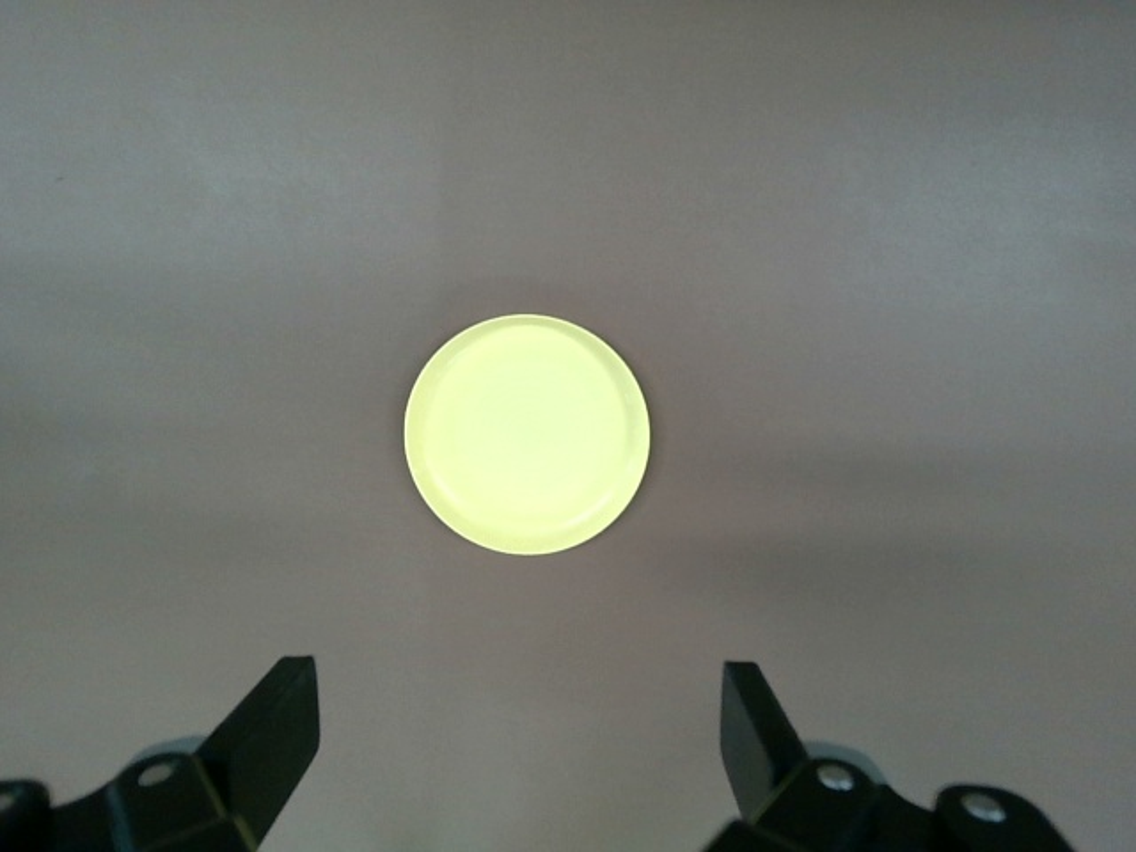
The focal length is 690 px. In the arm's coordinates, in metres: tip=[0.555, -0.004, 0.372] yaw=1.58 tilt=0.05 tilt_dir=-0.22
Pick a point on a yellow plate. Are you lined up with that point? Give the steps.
Yellow plate: at (526, 435)
Going straight down, the gripper lands at: (559, 427)
Offset right in the picture: about -0.025 m
Offset up in the picture: about -0.007 m
Picture right, in the arm's axes = (cos(yaw), sin(yaw)) = (cos(1.58), sin(1.58)) = (-0.009, 1.000)
Picture up, in the arm's axes = (-sin(yaw), cos(yaw)) = (-1.000, -0.009)
Move = offset right * picture right + offset up * picture up = -0.025 * (-0.009, 1.000) + (-0.007) * (-1.000, -0.009) = (0.007, -0.025) m
Target = tip + move = (0.555, -0.004) + (0.007, -0.025) = (0.562, -0.029) m
Length of the move = sqrt(0.007^2 + (-0.025)^2) = 0.026 m
Lined up (within 0.02 m)? 0.026 >= 0.02, so no
